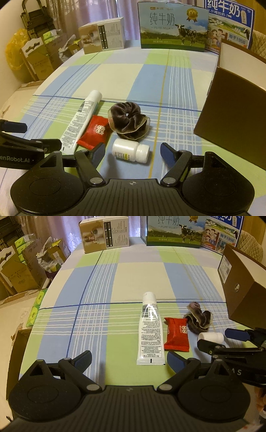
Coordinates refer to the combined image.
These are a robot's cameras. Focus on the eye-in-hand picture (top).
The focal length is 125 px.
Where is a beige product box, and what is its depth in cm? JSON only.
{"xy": [102, 40], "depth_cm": 43.5}
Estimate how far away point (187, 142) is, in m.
0.178
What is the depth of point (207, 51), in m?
0.427
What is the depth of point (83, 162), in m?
0.076
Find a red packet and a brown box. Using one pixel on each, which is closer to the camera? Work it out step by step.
Red packet: at (94, 133), depth ≈ 18.3 cm
Brown box: at (236, 113), depth ≈ 11.2 cm
Compare the depths: 11.2 < 18.3
Closer: brown box
